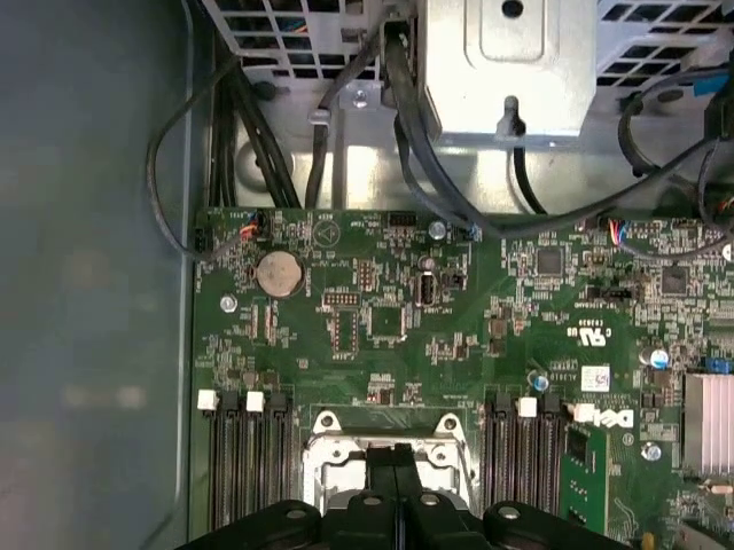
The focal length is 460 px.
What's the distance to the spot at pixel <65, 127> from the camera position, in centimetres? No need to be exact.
Seen from the camera, the spot at pixel <65, 127> lies at a depth of 12 centimetres.

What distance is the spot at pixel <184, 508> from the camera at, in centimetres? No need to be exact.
The camera sees the spot at pixel <184, 508> at a depth of 20 centimetres.

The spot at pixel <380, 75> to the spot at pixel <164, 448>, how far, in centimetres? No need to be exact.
Taking depth into account, the spot at pixel <380, 75> and the spot at pixel <164, 448> are 19 centimetres apart.

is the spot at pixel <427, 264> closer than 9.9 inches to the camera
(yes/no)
yes

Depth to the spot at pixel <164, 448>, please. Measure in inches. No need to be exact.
The spot at pixel <164, 448> has a depth from the camera of 7 inches.

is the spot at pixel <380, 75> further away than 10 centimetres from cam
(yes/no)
yes

